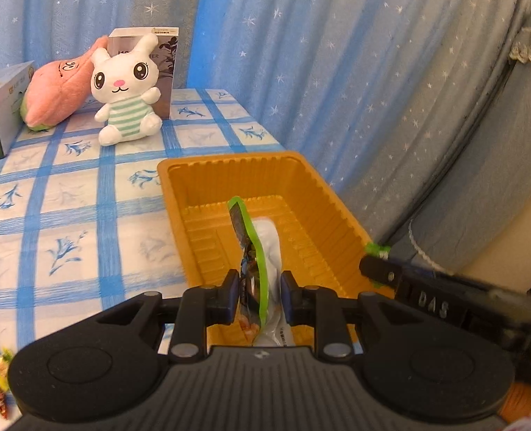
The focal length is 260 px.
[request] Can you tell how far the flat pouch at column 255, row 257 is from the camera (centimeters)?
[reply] 13.2 cm.
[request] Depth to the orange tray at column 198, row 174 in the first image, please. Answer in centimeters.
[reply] 32.9 cm.
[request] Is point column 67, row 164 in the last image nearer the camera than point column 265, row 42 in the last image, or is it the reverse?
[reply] Point column 67, row 164 in the last image.
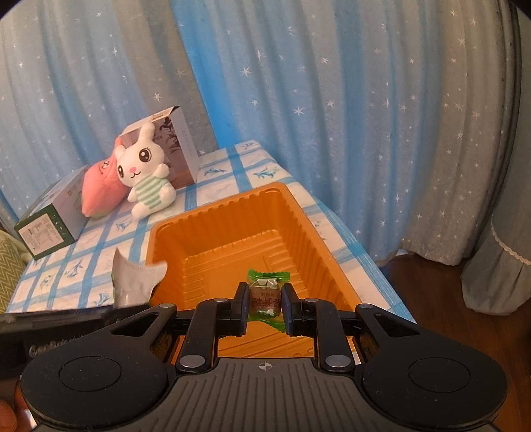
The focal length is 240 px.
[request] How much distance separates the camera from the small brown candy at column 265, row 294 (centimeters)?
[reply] 13.9 cm.
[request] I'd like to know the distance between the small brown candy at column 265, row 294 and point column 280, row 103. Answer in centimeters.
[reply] 67.3 cm.
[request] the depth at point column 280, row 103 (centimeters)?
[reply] 67.0 cm.
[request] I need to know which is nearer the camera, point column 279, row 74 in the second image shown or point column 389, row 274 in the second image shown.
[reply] Point column 279, row 74 in the second image shown.
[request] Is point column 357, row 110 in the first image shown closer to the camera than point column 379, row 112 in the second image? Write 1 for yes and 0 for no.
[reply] 0
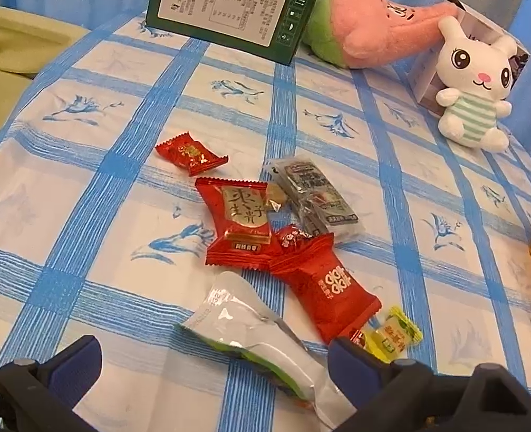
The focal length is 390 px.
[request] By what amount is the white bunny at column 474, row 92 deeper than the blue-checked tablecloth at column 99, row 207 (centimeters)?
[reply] 24.8 cm.
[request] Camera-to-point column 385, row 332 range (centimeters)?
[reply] 23.9 cm.
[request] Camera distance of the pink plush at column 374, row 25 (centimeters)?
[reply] 51.4 cm.
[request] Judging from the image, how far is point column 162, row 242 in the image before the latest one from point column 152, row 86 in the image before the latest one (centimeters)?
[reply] 51.2 cm.
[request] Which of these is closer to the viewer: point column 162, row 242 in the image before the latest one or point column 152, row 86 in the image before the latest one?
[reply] Point column 162, row 242 in the image before the latest one.
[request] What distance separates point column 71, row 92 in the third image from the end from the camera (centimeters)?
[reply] 35.7 cm.
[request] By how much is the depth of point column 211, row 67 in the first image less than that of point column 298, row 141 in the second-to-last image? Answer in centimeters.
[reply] 10.1 cm.
